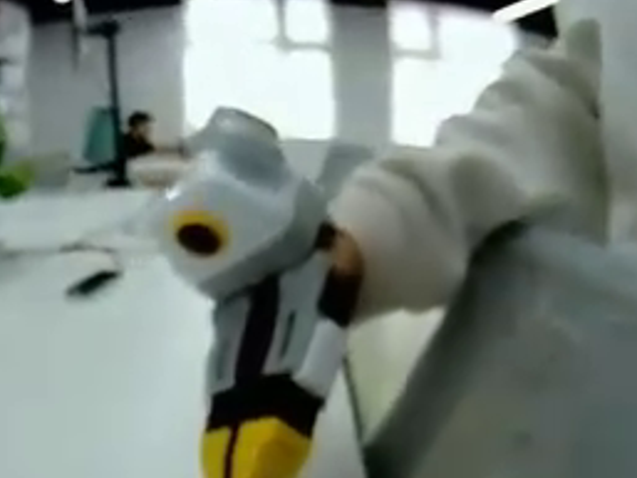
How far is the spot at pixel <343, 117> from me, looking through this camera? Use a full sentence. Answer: Looking through the camera, the spot at pixel <343, 117> is about 523.0 centimetres away.
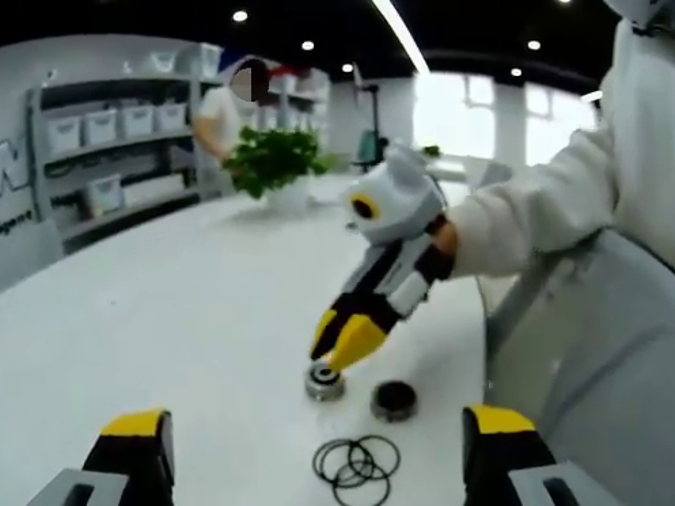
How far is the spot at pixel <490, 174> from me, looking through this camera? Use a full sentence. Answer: Looking through the camera, the spot at pixel <490, 174> is about 106.5 centimetres away.
